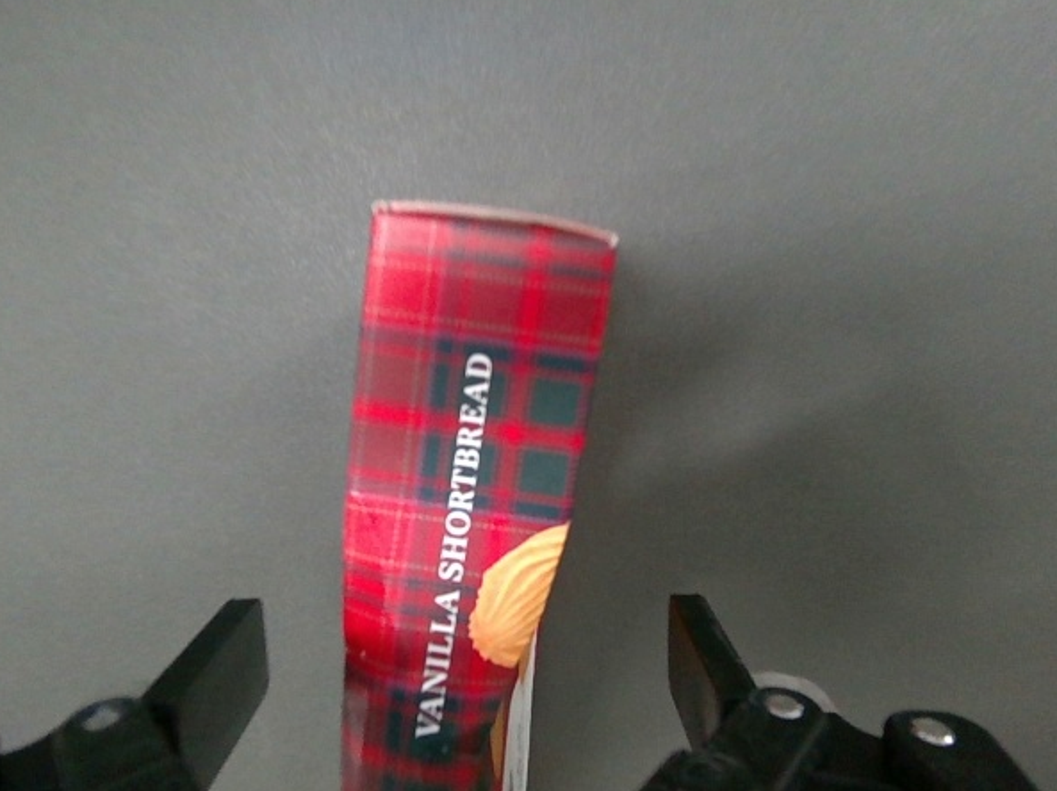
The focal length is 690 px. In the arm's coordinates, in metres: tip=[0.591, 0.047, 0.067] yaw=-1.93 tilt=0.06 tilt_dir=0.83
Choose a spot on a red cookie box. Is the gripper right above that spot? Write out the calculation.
Red cookie box: pixel (473, 478)
Where the gripper would land: (461, 601)
Error right in the picture ≈ 0.008 m
Error up in the picture ≈ 0.041 m
Picture right, in the arm's axes = (cos(yaw), sin(yaw)) = (cos(-1.93), sin(-1.93)) = (-0.352, -0.936)
Picture up, in the arm's axes = (-sin(yaw), cos(yaw)) = (0.936, -0.352)
Move = error right · picture right + error up · picture up = 0.008 · (-0.352, -0.936) + 0.041 · (0.936, -0.352) = (0.036, -0.022) m
Target = tip + move = (0.591, 0.047) + (0.036, -0.022) = (0.627, 0.025) m
Length of the move = √(0.036² + (-0.022)²) = 0.042 m
Lined up (within 0.02 m)? 0.042 ≥ 0.02, so no
